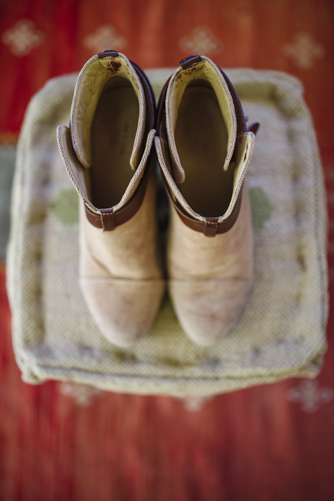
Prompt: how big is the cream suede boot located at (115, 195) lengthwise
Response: It measures roughly 250 mm.

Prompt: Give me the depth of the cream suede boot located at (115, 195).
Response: The cream suede boot located at (115, 195) sits about 396 mm away.

